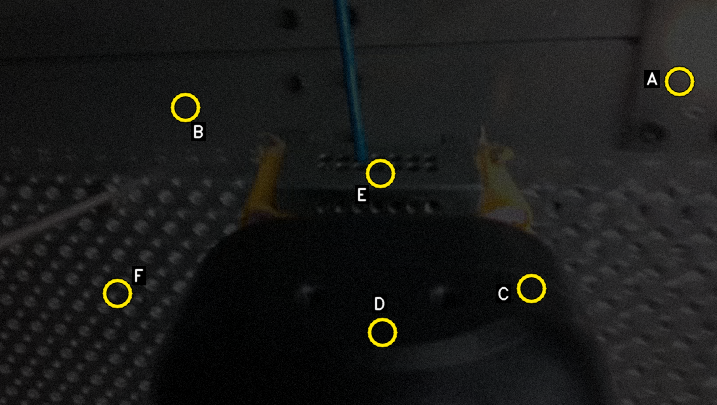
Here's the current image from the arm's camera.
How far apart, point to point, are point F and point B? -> Around 14.1 cm, point to point.
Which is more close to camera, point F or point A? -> Point A is closer.
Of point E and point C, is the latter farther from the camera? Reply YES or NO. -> NO
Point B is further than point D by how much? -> Estimated 22.5 cm.
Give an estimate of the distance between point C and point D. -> Roughly 2.4 cm.
